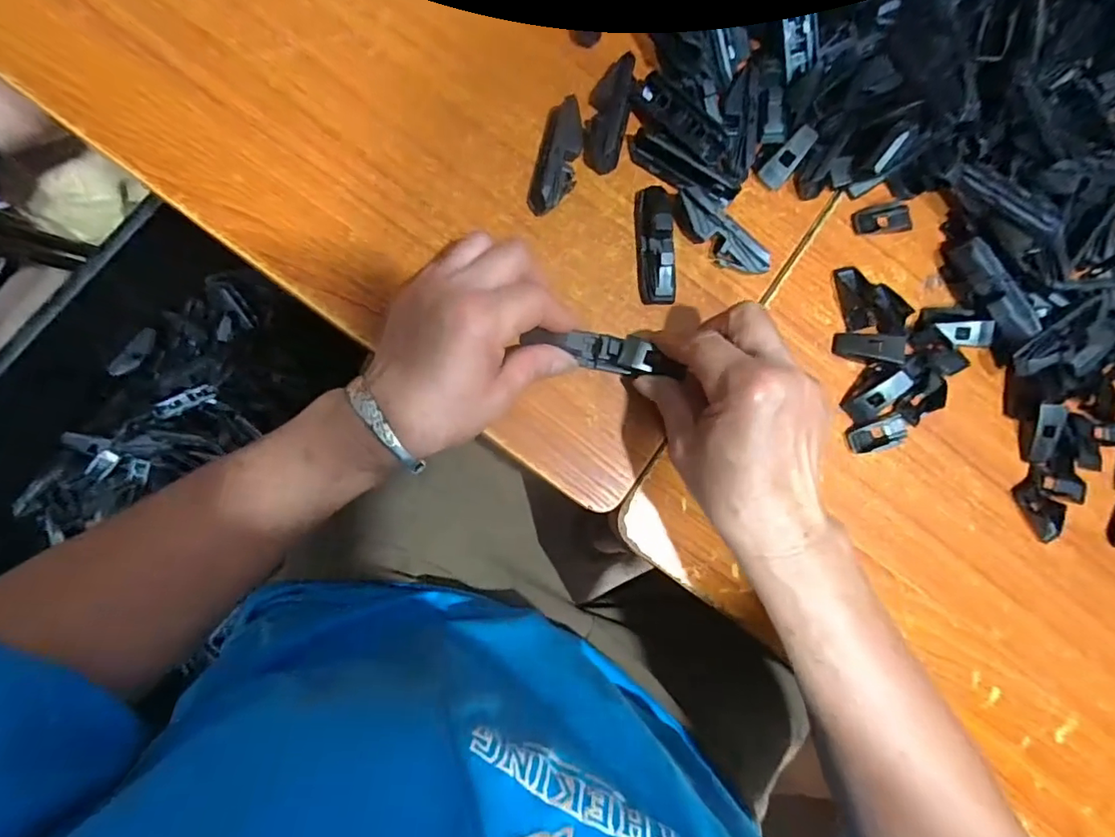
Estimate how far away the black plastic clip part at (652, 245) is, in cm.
33.9
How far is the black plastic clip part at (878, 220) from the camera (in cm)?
36.5
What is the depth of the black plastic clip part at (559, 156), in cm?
33.9
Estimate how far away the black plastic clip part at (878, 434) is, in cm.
35.1
